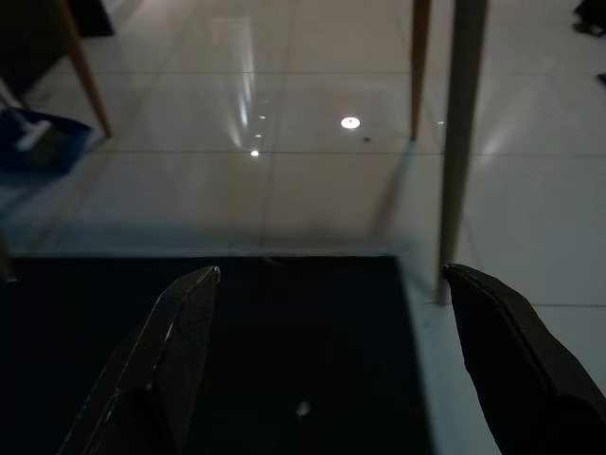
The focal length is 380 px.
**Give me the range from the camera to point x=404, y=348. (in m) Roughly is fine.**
About 0.82 m.

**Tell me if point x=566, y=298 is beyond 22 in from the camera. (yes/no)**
Yes.

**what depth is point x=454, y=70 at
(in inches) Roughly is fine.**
About 24 in.

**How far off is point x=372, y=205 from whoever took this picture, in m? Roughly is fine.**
About 1.09 m.

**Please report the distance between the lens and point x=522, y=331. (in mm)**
About 76 mm.

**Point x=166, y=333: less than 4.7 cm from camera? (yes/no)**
No.

